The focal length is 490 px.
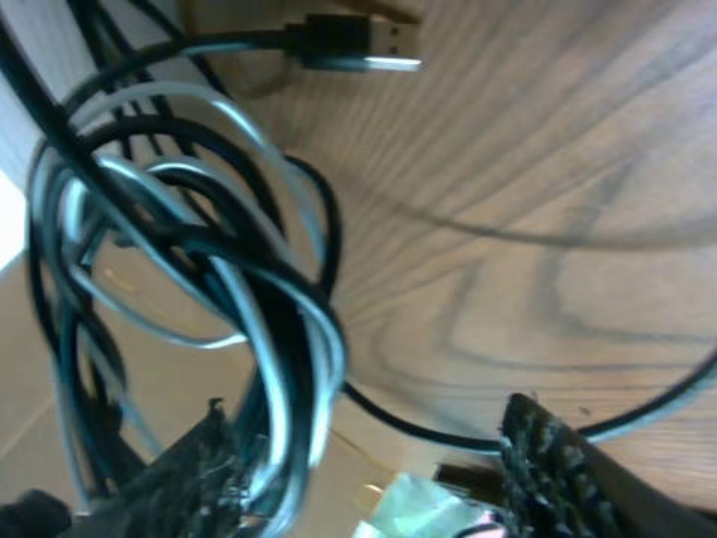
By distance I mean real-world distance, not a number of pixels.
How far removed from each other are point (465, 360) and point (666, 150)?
0.192 meters

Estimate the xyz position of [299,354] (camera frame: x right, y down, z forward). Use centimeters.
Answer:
(-1.5, 2.2, 12.6)

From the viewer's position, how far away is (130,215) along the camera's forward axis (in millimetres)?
117

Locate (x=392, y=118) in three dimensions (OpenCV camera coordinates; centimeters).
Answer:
(1.1, -4.8, 15.6)

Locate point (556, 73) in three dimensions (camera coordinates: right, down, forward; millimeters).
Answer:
(47, -46, 114)

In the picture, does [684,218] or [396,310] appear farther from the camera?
[396,310]

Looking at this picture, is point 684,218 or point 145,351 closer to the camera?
point 684,218

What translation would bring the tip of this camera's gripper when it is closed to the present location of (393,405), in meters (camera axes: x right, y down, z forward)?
(0.036, 0.102, 0.391)

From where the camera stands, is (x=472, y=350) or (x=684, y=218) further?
(x=472, y=350)

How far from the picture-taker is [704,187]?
0.116m

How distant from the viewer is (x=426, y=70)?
0.133 metres

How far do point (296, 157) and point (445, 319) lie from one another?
0.115 m

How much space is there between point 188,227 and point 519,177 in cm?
9.6

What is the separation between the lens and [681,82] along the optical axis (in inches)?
3.94

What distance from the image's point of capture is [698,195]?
119 mm

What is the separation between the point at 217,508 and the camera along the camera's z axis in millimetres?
81

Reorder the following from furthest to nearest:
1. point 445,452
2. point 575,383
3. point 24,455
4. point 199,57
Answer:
point 24,455, point 445,452, point 575,383, point 199,57

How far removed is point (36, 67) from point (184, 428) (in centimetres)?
69.4

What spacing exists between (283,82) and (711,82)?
4.98 inches

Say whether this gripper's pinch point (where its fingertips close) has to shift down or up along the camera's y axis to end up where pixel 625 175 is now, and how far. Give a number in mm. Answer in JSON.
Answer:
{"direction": "up", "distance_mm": 59}

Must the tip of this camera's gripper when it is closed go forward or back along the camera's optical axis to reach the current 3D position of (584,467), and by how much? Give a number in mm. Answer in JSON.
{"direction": "back", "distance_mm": 30}

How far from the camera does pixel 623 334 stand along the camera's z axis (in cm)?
18.0

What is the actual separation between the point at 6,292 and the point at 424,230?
2.957 ft

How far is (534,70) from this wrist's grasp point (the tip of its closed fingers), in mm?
95

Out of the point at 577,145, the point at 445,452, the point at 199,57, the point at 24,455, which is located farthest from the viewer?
the point at 24,455

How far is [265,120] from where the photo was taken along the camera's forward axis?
0.198 m

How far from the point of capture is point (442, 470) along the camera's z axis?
23.63 inches
